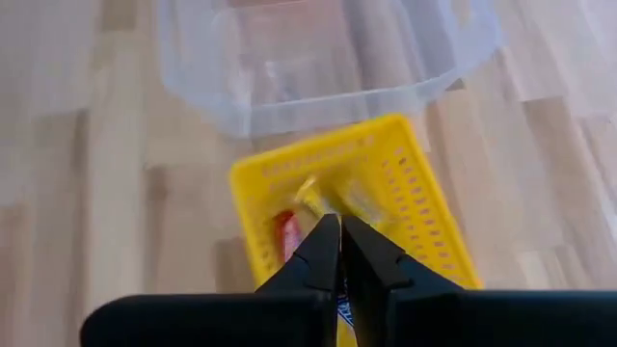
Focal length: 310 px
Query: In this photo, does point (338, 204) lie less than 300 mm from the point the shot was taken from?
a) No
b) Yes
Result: b
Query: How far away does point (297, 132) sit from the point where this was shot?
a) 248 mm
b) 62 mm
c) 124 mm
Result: a
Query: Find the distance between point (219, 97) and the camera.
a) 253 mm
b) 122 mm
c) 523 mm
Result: a
